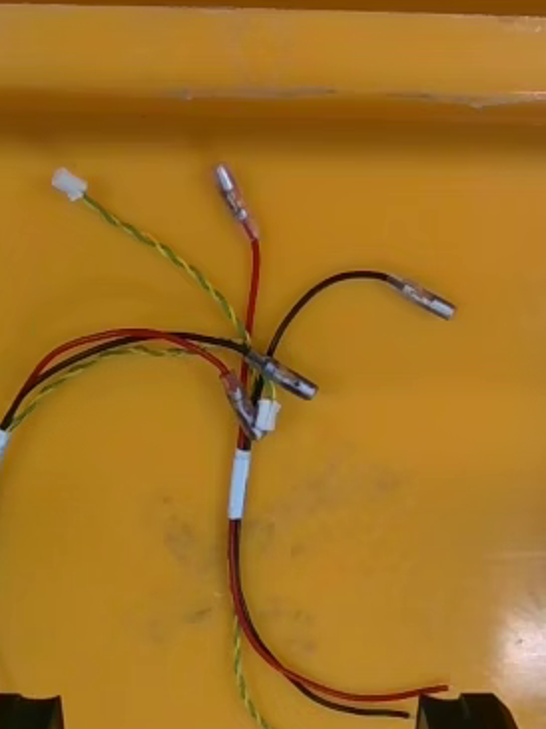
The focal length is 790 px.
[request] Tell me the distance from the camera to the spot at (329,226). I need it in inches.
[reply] 8.7
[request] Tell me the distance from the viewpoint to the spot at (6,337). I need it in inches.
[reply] 8.9
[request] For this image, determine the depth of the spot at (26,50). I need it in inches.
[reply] 5.7
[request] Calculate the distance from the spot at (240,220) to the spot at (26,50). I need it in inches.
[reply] 3.3
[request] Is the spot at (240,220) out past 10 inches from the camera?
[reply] No
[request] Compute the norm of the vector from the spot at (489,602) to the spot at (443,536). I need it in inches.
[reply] 1.2
